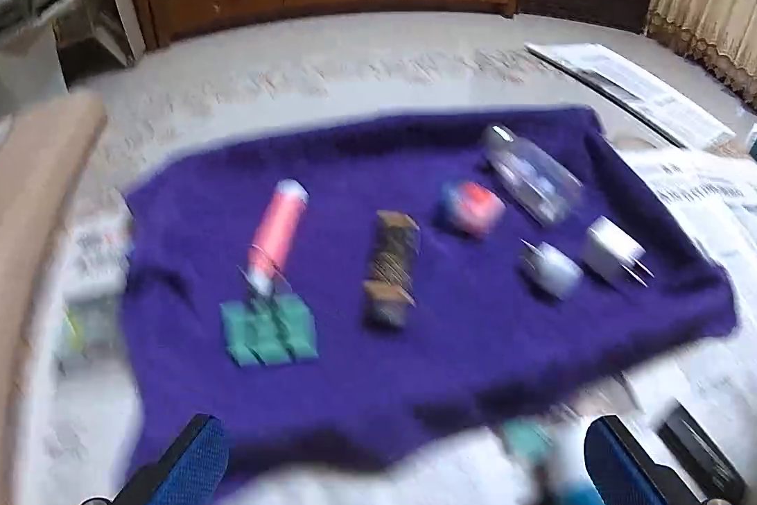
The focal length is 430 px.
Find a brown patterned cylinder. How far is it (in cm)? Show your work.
Pixel: (393, 260)
Edge pixels: (367, 268), (411, 272)
Apparent span = sqrt((411 - 367)^2 + (272 - 268)^2) = 44 px
Actual span: about 2.5 cm
Distance = focal length * actual span / apparent span = 430 * 2.5 / 44 = 24.4 cm
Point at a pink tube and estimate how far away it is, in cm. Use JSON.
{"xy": [279, 232], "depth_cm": 24.6}
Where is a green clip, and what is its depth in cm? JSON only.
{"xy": [268, 333], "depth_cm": 20.6}
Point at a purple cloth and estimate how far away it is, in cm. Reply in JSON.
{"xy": [414, 371], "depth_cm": 21.3}
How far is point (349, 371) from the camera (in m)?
0.210
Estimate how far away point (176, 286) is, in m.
0.207
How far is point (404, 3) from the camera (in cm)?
169.6
